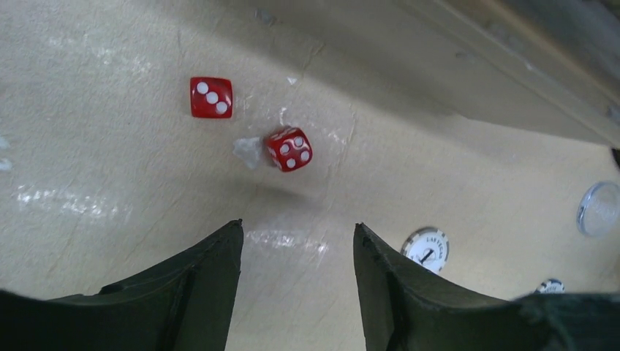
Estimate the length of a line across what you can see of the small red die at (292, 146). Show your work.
True size ≈ 1.9 cm
Edge pixels: (272, 157), (307, 139)
Apparent size = √((307 − 272)² + (157 − 139)²) = 39 px
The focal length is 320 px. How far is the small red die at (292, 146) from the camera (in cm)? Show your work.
Distance = focal length × true size / apparent size = 320 × 1.9 / 39 = 15.6 cm
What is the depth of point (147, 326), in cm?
6.2
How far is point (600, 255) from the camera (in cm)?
29.7
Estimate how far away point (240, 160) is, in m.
0.161
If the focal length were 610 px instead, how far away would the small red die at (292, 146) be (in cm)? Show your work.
Distance = focal length × true size / apparent size = 610 × 1.9 / 39 = 29.7 cm
